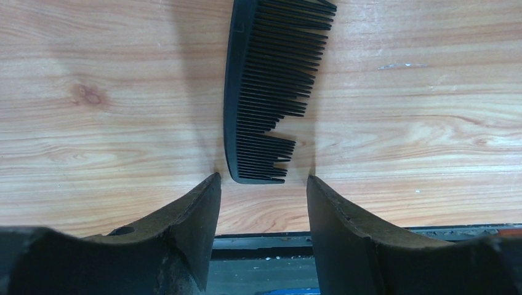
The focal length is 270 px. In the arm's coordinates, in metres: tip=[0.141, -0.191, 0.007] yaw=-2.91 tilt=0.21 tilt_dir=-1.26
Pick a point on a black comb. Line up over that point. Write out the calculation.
Black comb: pixel (276, 41)
Spot straight below the gripper: (263, 181)
Error right in the picture ≈ 0.004 m
Error up in the picture ≈ 0.077 m
Picture right, in the arm's axes = (cos(yaw), sin(yaw)) = (cos(-2.91), sin(-2.91)) = (-0.973, -0.230)
Picture up, in the arm's axes = (-sin(yaw), cos(yaw)) = (0.230, -0.973)
Move = error right × picture right + error up × picture up = 0.004 × (-0.973, -0.230) + 0.077 × (0.230, -0.973) = (0.014, -0.076) m
New position = tip + move = (0.141, -0.191) + (0.014, -0.076) = (0.155, -0.267) m
Distance to move = √(0.014² + (-0.076)²) = 0.077 m
Lined up to begin with (within 0.02 m)? 0.077 ≥ 0.02, so no
